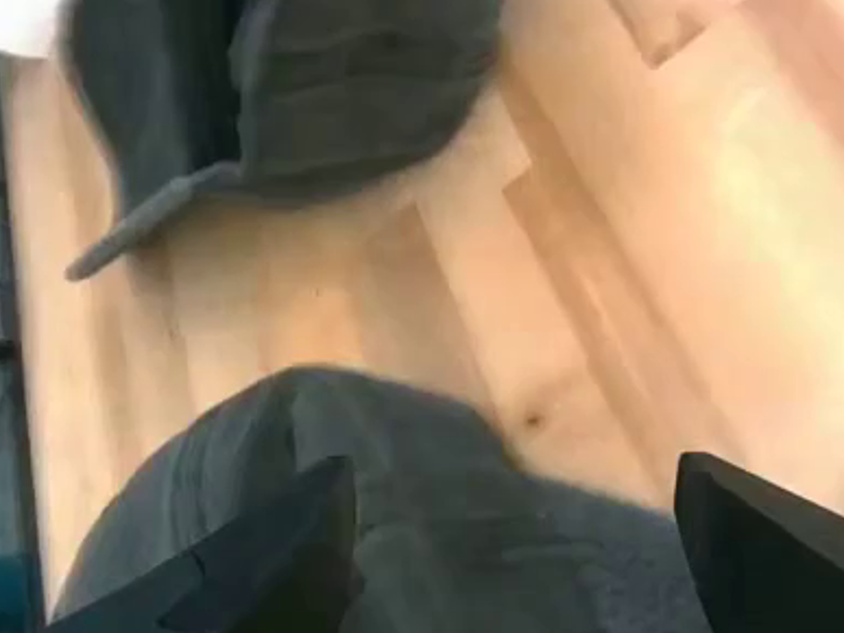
[request] alignment move for the grey hat seen at (271, 90)?
A: 6.2 cm to the left and 6.1 cm up B: 6.2 cm to the left and 6.1 cm down C: 6.2 cm to the right and 6.1 cm down D: 6.2 cm to the right and 6.1 cm up
[reply] A: 6.2 cm to the left and 6.1 cm up
